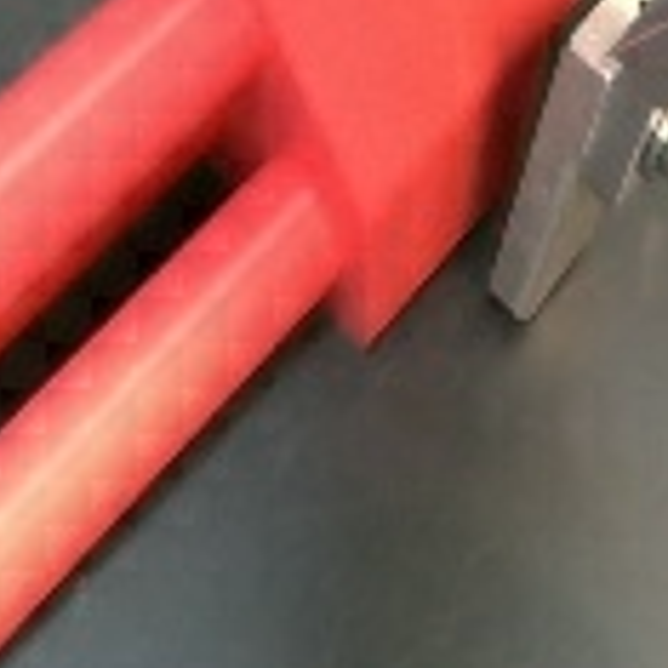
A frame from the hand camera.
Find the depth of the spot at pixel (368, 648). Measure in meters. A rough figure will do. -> Its depth is about 0.12 m.
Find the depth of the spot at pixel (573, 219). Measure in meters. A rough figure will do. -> Its depth is about 0.12 m.
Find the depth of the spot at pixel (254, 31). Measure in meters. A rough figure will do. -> Its depth is about 0.10 m.
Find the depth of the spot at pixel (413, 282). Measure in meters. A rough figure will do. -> Its depth is about 0.13 m.
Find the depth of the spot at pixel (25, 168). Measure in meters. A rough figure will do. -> Its depth is about 0.09 m.
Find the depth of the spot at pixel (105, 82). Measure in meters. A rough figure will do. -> Its depth is about 0.10 m.
